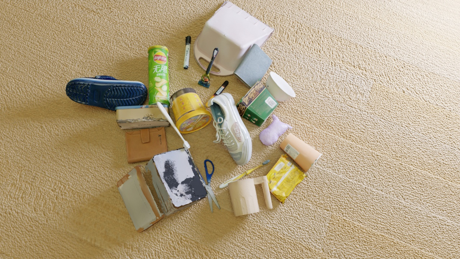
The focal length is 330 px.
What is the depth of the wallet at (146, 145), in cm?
108.4
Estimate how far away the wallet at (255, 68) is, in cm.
115.4
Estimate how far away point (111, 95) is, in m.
1.052
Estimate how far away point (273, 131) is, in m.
1.089
